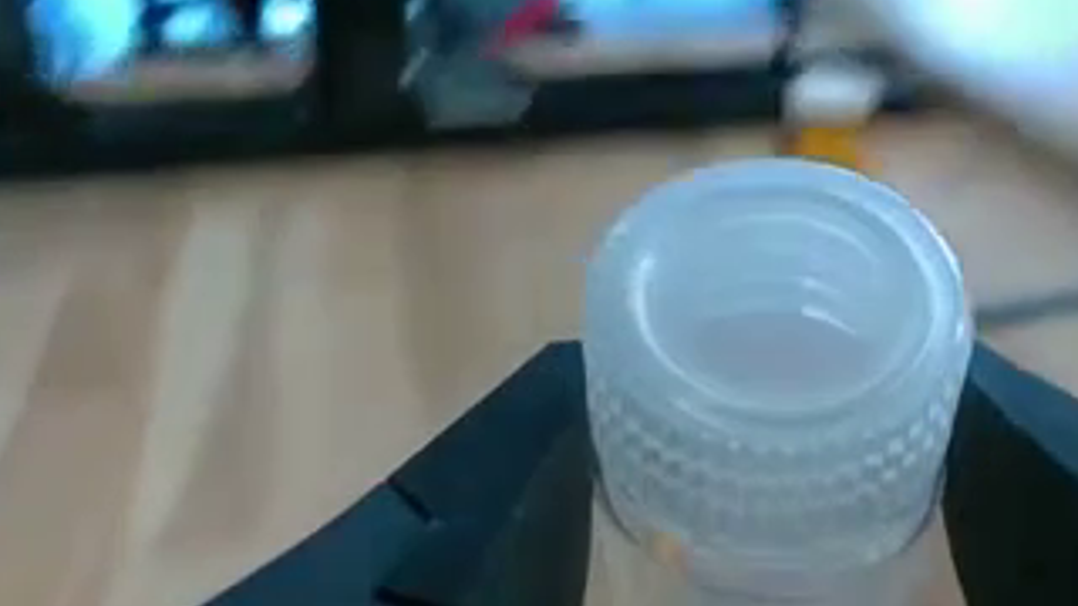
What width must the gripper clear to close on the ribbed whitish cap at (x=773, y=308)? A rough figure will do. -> 0.03 m
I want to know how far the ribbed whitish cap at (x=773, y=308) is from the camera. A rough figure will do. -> 0.09 m
